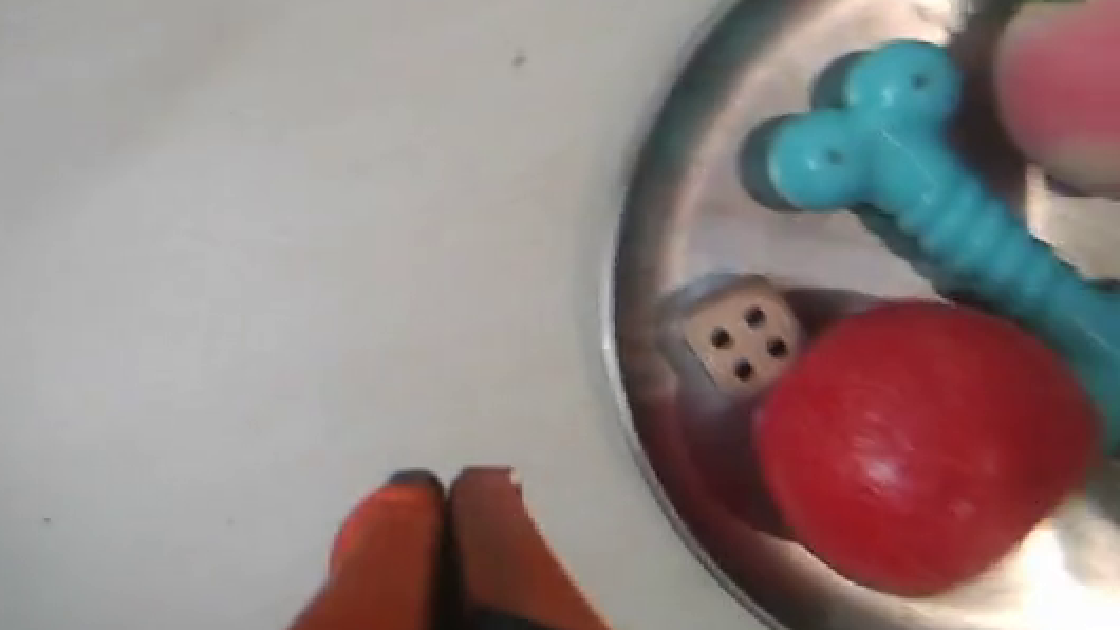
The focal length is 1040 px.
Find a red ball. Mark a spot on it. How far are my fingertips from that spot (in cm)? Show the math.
Where the fingertips would meet: pixel (454, 545), depth ≈ 12.0 cm
Red ball: pixel (930, 430), depth ≈ 25.3 cm
Ahead = object depth - fingertip depth = 25.3 - 12.0 = 13.3 cm
Right of the fingertips ≈ 11.7 cm
Down from the fingertips ≈ 0.7 cm
Total distance = √(ahead² + right² + down²) = √(13.3² + 11.7² + 0.7²) = 17.7 cm
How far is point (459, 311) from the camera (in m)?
0.34
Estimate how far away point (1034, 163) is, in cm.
31.6
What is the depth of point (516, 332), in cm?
33.7
